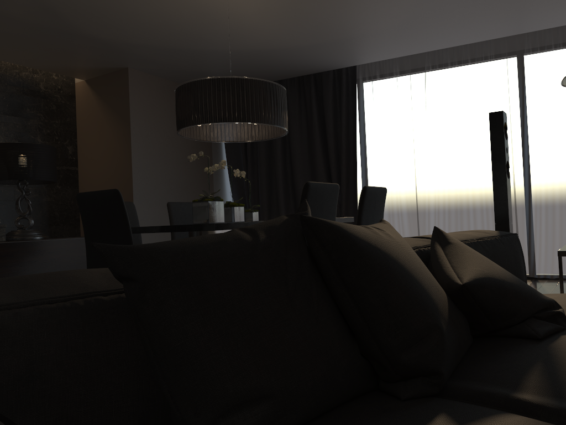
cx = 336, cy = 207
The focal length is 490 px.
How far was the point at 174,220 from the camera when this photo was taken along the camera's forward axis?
4.17m

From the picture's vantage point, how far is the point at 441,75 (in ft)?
18.6

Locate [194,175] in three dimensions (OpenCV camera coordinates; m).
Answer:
(-1.79, -0.41, 6.15)

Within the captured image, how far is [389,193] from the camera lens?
591 centimetres

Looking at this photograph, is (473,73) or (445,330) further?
(473,73)

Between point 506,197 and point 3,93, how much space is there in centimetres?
519

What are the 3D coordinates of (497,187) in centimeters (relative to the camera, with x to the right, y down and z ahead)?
(83, -11, 252)

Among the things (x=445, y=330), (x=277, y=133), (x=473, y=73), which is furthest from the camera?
(x=473, y=73)

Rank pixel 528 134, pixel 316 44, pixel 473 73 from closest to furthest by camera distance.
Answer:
1. pixel 316 44
2. pixel 528 134
3. pixel 473 73

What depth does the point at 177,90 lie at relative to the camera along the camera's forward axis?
3.37 meters

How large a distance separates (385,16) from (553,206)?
8.63 feet

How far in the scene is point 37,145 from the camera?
475cm

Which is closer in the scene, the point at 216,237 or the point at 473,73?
the point at 216,237

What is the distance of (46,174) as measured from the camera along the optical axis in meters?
4.82

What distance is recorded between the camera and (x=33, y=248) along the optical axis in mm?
4590

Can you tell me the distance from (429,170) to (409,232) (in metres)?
0.77

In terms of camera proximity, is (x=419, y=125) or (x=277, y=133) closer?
(x=277, y=133)

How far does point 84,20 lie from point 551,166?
15.2 ft

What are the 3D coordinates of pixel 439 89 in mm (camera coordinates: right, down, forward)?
(1200, -1379, 5674)

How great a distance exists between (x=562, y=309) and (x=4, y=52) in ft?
17.7

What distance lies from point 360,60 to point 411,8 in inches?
52.8

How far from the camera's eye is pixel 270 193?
6348 mm

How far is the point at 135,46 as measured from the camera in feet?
15.4
